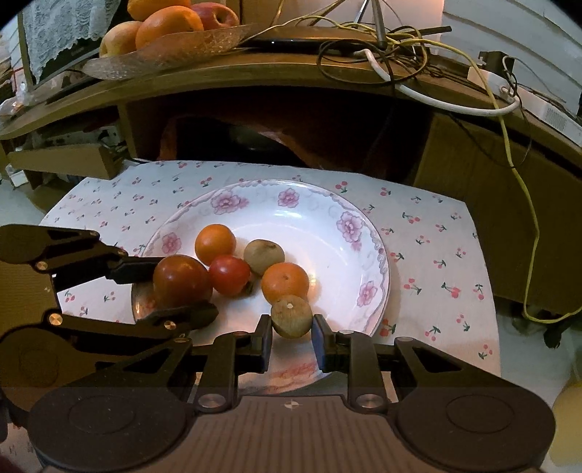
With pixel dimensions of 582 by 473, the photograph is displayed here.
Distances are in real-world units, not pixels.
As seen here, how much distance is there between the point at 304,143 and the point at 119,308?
0.921 ft

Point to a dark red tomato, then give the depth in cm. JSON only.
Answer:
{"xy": [181, 280], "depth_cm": 15.4}

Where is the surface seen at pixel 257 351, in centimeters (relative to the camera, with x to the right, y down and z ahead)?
(-1.3, 3.6, 9.6)

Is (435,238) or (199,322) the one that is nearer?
(199,322)

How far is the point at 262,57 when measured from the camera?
0.808 ft

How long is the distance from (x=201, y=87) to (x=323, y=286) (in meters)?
0.248

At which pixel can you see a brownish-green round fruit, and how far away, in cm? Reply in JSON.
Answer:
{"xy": [292, 316], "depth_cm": 13.8}

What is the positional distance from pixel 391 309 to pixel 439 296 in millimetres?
45

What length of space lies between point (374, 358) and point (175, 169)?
0.339 metres

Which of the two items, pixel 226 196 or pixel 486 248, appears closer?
pixel 226 196

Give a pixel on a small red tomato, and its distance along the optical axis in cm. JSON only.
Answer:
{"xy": [228, 274], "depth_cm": 17.6}

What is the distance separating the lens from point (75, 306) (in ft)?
0.628

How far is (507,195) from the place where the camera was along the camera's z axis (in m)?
0.231

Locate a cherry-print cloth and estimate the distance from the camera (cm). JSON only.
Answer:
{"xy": [436, 255], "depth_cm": 21.6}

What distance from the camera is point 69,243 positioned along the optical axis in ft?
0.407

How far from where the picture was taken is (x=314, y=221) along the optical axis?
0.226 meters

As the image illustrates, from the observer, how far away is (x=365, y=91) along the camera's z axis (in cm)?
22.0

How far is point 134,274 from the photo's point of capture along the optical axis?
15.7 centimetres

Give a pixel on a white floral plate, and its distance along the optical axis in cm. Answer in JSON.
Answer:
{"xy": [326, 226], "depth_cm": 22.1}

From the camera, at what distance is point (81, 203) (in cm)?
29.5

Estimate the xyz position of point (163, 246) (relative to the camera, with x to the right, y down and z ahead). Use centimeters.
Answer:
(-10.5, -0.8, 20.2)
